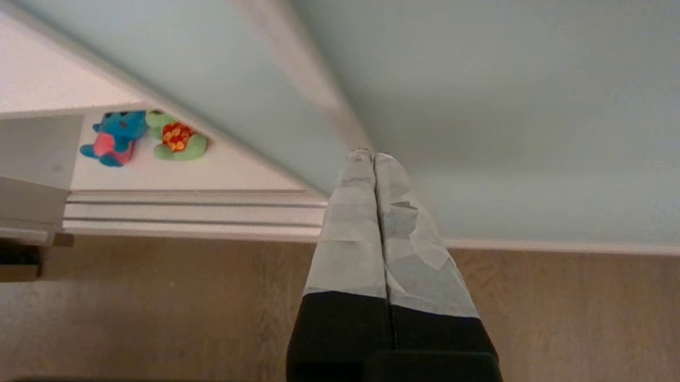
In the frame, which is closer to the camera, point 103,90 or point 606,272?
point 103,90

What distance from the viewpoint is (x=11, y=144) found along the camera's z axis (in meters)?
0.846

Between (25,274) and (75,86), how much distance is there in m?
0.899

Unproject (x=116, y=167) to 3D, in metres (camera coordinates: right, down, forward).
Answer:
(-0.564, -0.059, 0.964)

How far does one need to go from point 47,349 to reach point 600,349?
1.300m

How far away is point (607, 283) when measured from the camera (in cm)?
77.1

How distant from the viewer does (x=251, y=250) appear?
93.5 cm

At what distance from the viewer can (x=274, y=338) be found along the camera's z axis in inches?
34.70

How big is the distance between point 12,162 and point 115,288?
14.93 inches

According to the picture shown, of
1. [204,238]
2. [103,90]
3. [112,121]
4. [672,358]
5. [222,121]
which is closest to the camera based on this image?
[222,121]

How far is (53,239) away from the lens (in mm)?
1023

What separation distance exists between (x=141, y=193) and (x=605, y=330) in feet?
3.460

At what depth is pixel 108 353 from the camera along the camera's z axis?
0.958 meters

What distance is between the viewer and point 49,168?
3.072ft

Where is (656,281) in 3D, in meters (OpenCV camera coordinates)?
(0.618, 0.178, 0.757)

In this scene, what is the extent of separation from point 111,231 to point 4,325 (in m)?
0.450

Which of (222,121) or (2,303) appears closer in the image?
(222,121)

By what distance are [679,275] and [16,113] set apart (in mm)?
1104

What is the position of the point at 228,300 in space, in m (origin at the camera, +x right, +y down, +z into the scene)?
(-0.264, 0.262, 0.922)

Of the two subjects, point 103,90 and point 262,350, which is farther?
point 262,350

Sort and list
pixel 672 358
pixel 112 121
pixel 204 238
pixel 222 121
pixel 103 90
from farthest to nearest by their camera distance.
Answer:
pixel 204 238 > pixel 112 121 > pixel 672 358 > pixel 103 90 > pixel 222 121

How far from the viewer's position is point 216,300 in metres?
0.928

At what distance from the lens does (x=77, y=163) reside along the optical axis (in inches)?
39.18
